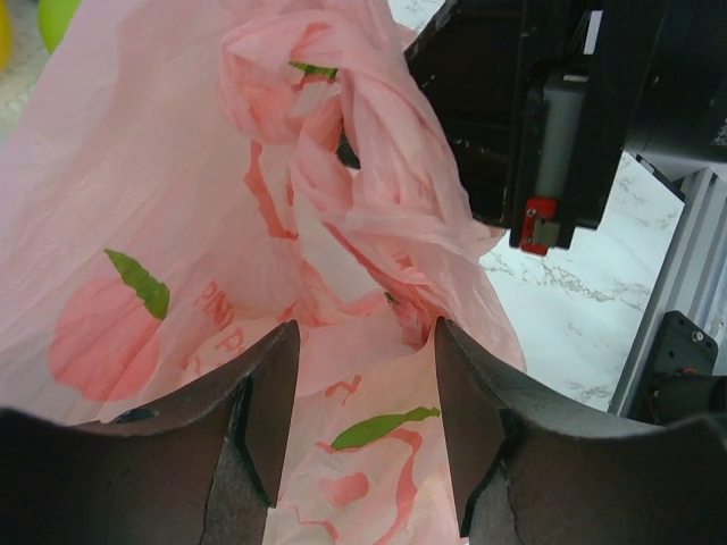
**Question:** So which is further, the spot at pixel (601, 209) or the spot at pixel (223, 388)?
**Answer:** the spot at pixel (601, 209)

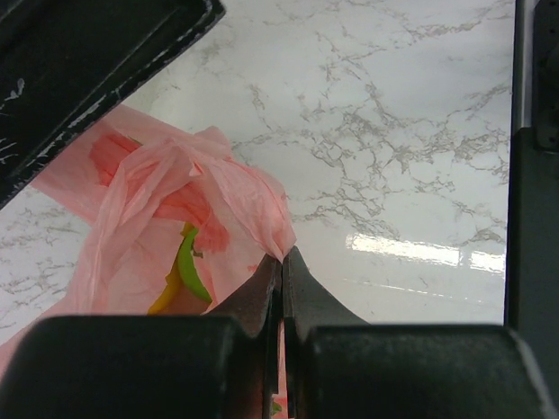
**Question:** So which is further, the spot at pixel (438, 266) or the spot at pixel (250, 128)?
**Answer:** the spot at pixel (250, 128)

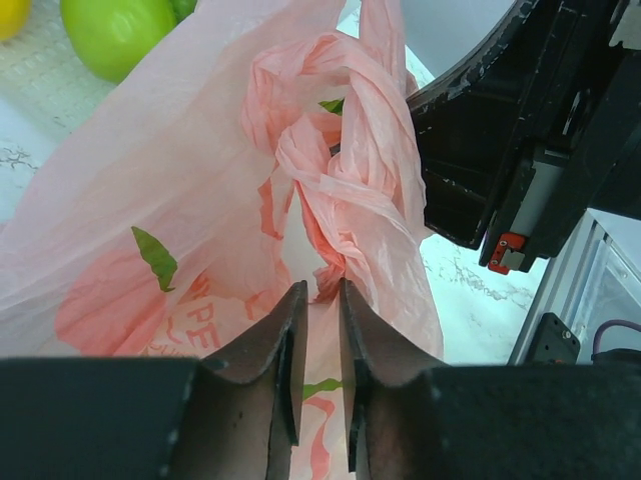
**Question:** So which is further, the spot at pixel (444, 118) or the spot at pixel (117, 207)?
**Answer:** the spot at pixel (117, 207)

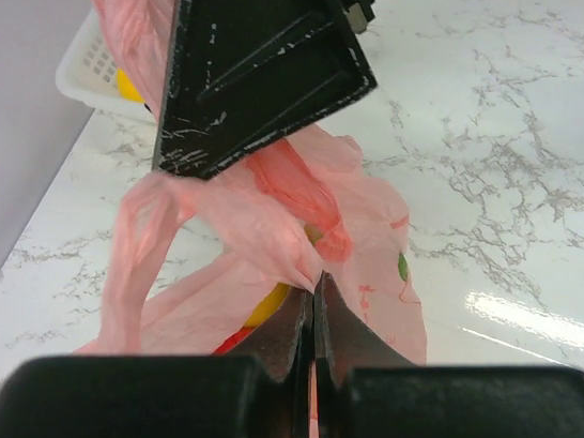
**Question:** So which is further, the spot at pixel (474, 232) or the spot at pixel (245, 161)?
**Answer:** the spot at pixel (474, 232)

